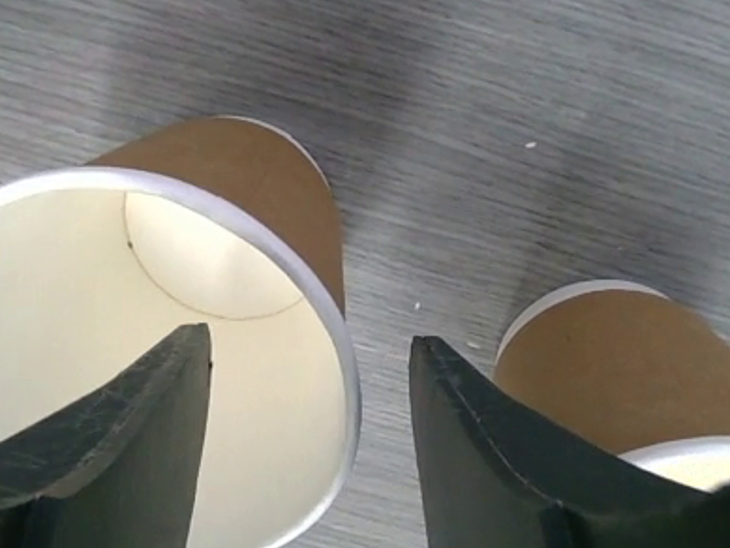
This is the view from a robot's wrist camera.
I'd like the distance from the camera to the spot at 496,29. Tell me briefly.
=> 188 mm or so.
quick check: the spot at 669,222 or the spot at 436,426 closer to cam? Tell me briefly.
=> The spot at 436,426, by the look of it.
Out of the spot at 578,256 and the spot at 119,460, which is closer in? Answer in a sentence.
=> That would be the spot at 119,460.
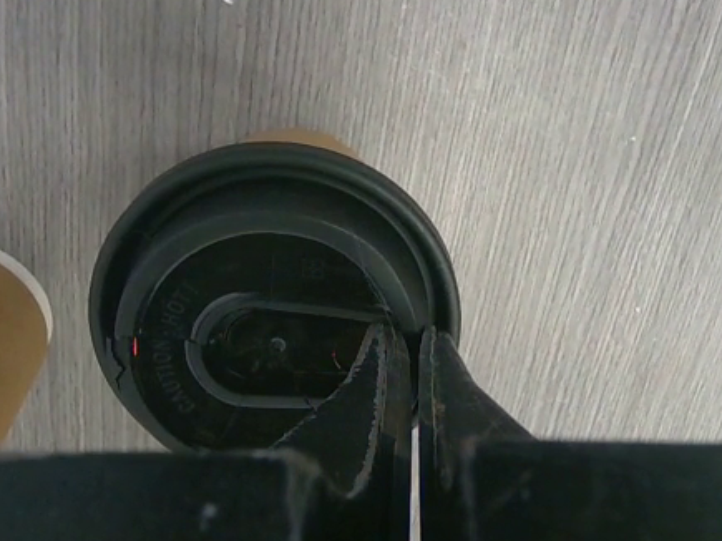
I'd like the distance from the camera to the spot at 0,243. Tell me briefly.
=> 250 mm or so.
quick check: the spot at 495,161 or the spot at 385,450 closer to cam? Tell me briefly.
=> The spot at 385,450, by the look of it.
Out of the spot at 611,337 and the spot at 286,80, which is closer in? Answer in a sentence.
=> That would be the spot at 286,80.
